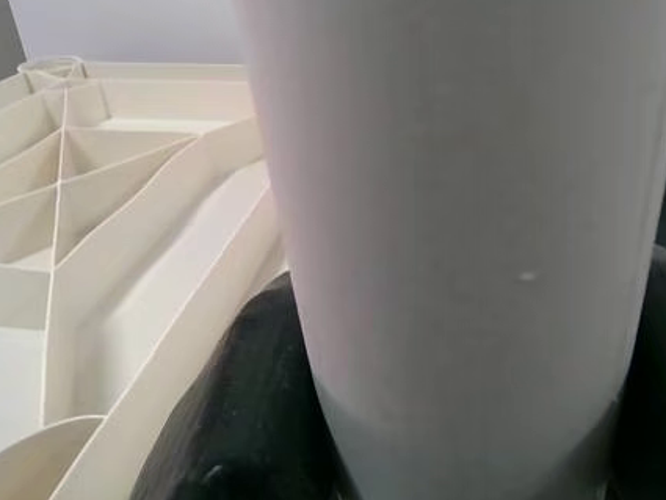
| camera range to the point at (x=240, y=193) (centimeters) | 40 |
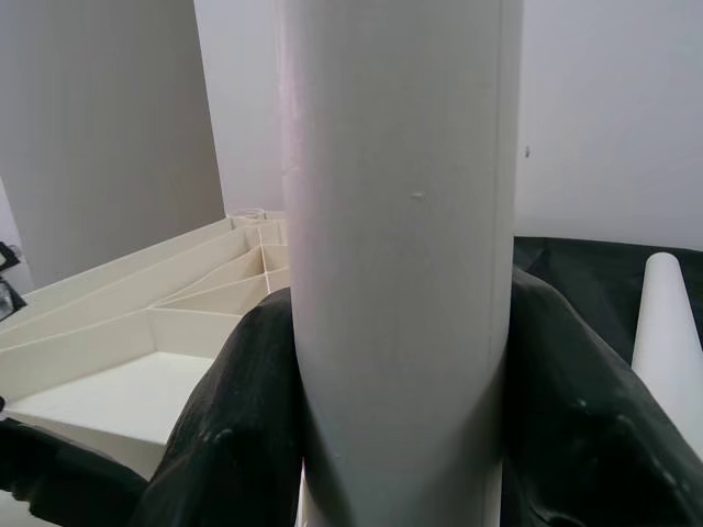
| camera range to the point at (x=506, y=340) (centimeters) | 7 |
